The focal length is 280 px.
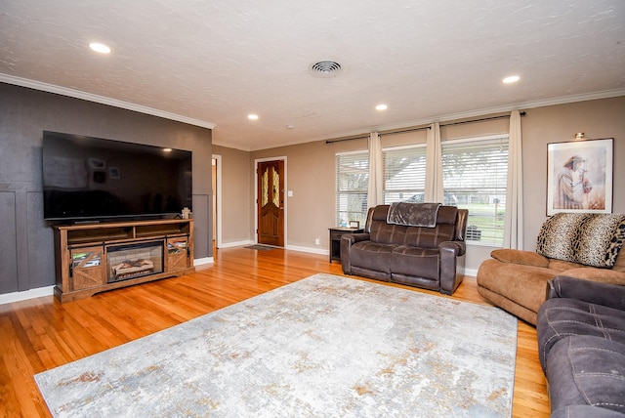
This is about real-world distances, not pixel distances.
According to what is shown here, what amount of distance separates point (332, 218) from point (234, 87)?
10.8 feet

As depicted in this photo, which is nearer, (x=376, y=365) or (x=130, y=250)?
(x=376, y=365)

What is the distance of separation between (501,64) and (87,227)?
15.4ft

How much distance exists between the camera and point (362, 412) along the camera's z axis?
1.44 m

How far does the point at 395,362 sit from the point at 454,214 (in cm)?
267

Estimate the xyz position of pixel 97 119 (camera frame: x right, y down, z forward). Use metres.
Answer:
(-2.79, -1.16, 3.58)

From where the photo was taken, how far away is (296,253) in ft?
19.5

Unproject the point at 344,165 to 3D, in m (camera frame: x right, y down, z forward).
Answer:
(0.65, -0.89, 5.63)

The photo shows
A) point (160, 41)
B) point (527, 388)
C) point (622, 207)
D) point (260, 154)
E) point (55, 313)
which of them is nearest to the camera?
point (527, 388)

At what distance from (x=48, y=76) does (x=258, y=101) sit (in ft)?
7.26

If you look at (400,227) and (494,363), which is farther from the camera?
(400,227)

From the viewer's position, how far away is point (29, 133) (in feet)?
10.3

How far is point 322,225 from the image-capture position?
5914 mm

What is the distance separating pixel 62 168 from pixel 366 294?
3.77 meters

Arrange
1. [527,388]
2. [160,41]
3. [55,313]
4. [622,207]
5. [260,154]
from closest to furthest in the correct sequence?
[527,388]
[160,41]
[55,313]
[622,207]
[260,154]

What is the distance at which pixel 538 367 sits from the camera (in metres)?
1.85

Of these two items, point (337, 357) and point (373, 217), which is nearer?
point (337, 357)

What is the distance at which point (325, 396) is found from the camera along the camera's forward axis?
156 centimetres

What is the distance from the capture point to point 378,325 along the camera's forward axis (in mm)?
2439

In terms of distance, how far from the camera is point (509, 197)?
3.83 metres

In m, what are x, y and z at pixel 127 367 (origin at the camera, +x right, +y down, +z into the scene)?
(-1.22, 1.05, 1.82)

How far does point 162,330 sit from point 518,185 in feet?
14.8

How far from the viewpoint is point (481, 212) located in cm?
418
